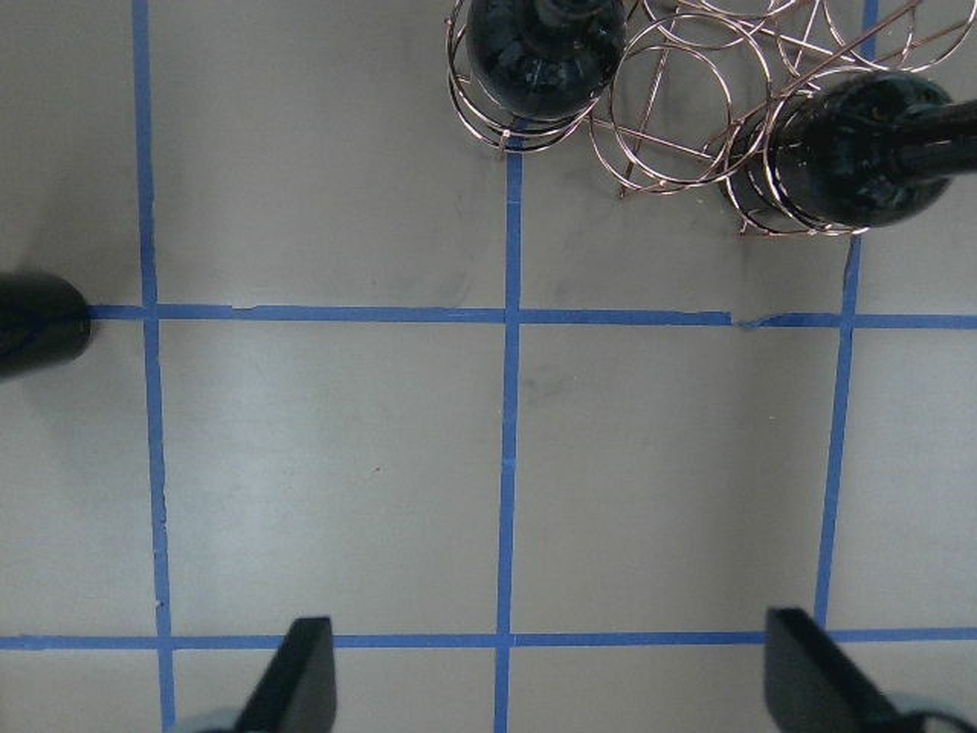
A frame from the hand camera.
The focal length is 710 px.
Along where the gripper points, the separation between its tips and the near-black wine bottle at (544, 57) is 15 centimeters.
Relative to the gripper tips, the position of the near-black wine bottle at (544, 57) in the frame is higher.
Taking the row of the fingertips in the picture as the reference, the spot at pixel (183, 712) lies below it.
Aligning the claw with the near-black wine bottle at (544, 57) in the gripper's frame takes 1 centimeter to the right and 17 centimeters up.
